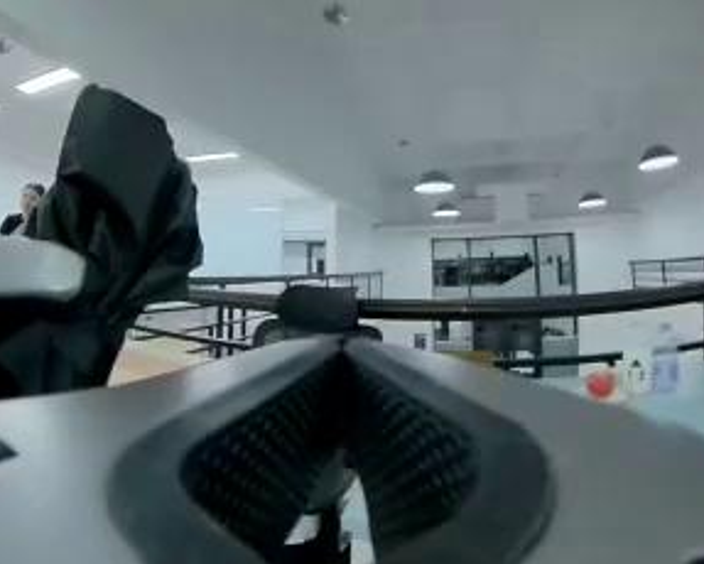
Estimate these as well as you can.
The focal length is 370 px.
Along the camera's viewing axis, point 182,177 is 20 cm out.
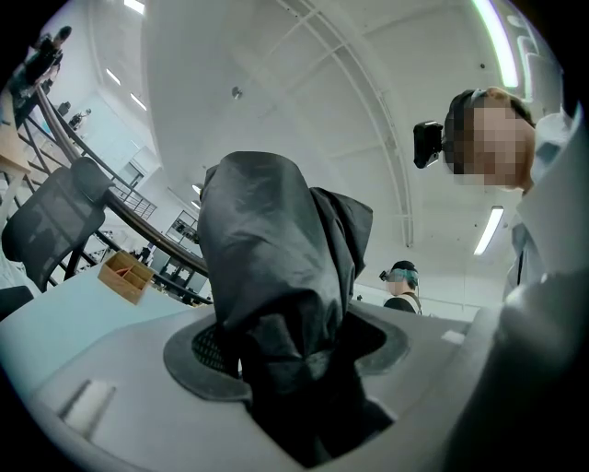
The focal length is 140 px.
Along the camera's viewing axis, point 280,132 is 247 cm out.
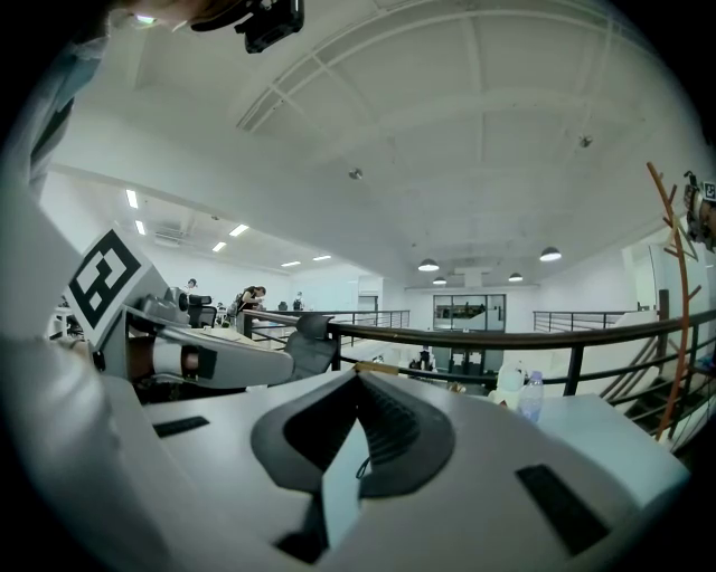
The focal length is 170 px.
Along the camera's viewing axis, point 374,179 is 285 cm out.
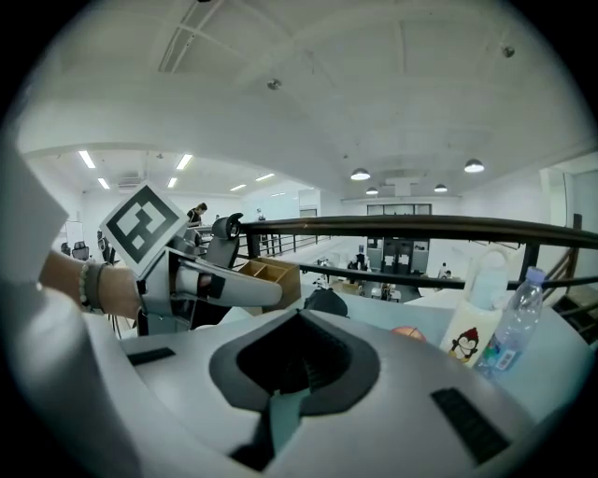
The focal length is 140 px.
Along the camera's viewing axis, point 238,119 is 201 cm out.
